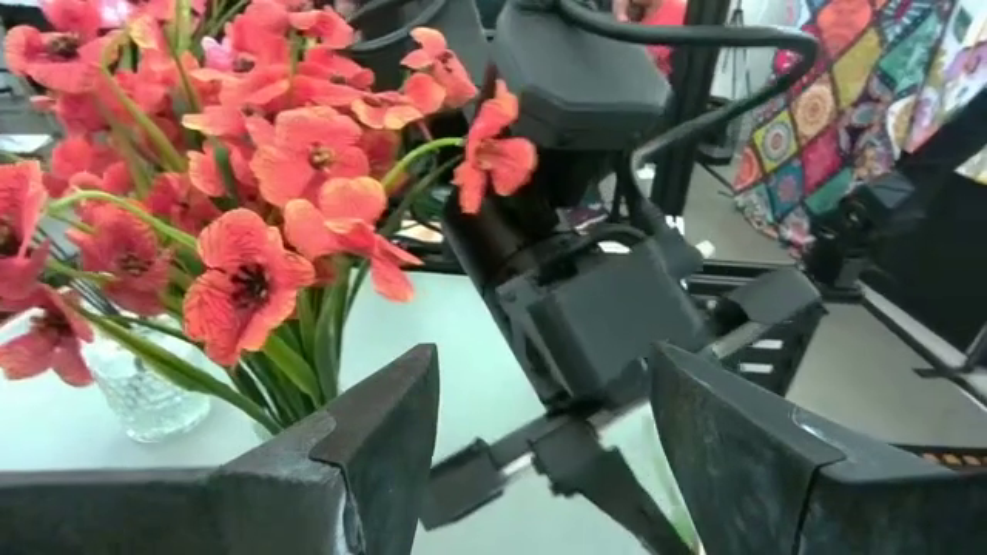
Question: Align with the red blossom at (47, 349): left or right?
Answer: Left

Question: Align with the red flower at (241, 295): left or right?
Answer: Left

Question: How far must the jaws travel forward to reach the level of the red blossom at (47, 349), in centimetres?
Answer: 2.6 cm

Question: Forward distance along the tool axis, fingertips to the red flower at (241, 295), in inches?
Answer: 0.8 in

